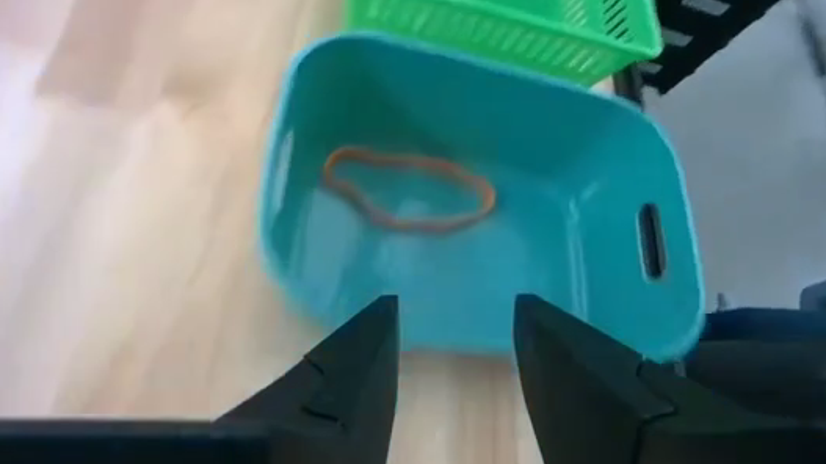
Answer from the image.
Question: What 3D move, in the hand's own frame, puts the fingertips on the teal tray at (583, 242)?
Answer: Right: 65 mm; down: 30 mm; forward: 116 mm

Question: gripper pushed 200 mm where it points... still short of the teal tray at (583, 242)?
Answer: Nope

